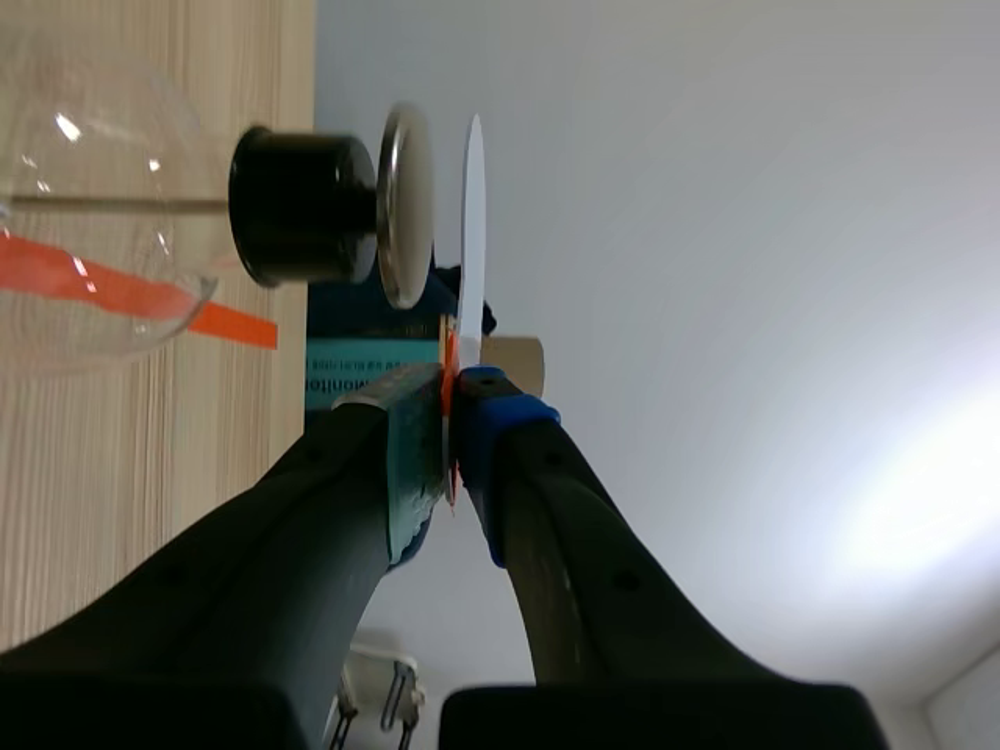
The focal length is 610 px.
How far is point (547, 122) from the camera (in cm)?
91.6
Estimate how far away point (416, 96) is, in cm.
89.4
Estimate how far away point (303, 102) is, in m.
0.501
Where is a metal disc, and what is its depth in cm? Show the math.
Location: (403, 202)
Edge pixels: (405, 105), (405, 308)
Span in pixels = 308 - 105 = 203 px
Physical span: about 4.6 cm
Distance = focal length * physical span / span in pixels = 610 * 4.6 / 203 = 13.8 cm
